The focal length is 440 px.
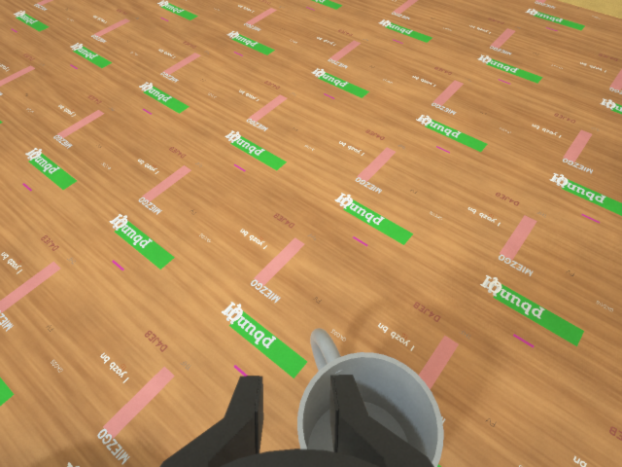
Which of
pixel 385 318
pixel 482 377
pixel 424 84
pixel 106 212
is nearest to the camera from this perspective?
pixel 482 377

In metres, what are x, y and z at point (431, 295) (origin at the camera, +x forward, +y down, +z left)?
(0.387, 0.055, -0.107)

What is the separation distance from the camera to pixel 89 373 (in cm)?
35.1

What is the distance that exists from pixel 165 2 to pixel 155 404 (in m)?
0.654

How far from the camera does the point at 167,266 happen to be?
411 millimetres

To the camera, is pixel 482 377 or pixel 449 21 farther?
pixel 449 21

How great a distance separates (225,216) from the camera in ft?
1.463

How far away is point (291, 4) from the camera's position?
0.710 m

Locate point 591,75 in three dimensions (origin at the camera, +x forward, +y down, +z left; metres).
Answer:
(0.577, -0.208, -0.370)

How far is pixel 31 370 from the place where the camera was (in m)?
0.354

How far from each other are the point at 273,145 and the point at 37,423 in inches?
13.56

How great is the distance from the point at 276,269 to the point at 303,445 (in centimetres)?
19.3

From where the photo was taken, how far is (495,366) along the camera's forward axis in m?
0.347

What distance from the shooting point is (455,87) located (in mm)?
568

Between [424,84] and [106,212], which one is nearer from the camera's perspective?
[106,212]

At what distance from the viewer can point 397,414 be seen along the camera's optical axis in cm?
31.3

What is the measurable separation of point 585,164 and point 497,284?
20.0 cm
